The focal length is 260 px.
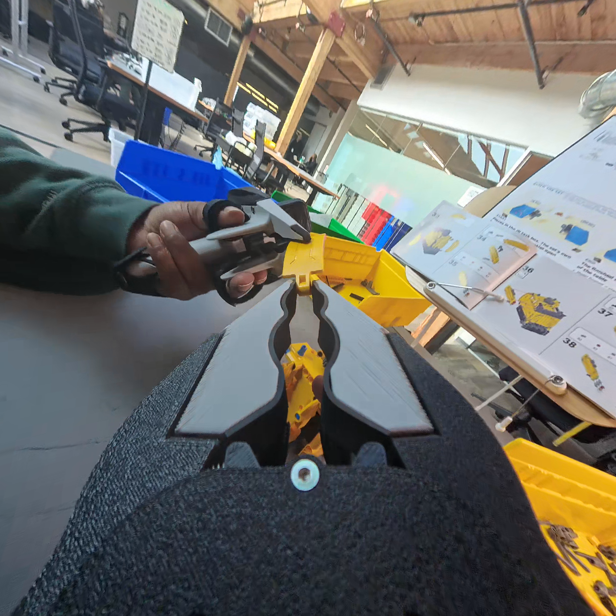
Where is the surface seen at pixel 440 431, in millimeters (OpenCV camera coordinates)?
(33, 30, 64)

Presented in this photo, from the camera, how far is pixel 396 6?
3.73 m

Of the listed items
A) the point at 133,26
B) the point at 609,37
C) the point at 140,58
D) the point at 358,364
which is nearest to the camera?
the point at 358,364

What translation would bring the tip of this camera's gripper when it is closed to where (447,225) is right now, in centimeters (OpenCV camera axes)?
(24.2, -12.9, 29.6)

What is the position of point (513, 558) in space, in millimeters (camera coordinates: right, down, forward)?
(33, 40, 41)

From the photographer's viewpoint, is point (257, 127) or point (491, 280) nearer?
point (491, 280)

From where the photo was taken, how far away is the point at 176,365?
0.857 feet

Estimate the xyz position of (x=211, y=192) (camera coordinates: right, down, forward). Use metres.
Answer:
(-0.258, -0.310, 0.694)

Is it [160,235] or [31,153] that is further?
[31,153]

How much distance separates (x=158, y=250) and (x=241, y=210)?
7.3 cm

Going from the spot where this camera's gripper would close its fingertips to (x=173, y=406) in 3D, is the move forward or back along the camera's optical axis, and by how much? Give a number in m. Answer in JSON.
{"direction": "back", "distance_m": 0.084}

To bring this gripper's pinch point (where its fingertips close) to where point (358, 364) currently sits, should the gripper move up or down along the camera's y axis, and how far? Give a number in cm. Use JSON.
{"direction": "down", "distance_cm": 3.2}

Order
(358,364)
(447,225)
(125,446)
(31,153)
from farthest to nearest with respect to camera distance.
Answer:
(447,225), (31,153), (358,364), (125,446)

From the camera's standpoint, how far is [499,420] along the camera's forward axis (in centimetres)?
213.4

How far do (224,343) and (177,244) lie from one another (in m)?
0.15

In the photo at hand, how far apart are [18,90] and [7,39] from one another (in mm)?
2064

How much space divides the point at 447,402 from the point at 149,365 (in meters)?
0.26

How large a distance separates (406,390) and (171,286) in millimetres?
209

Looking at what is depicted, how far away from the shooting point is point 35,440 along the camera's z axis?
166 mm

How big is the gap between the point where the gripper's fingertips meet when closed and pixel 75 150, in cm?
318.8

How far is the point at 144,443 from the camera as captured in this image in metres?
0.06

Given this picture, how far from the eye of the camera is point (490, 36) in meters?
3.46

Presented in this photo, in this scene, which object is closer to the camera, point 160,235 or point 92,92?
point 160,235

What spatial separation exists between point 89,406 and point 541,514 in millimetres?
530

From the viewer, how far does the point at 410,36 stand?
4.31m

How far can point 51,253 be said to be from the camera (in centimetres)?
25.8

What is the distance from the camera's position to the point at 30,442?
164 millimetres
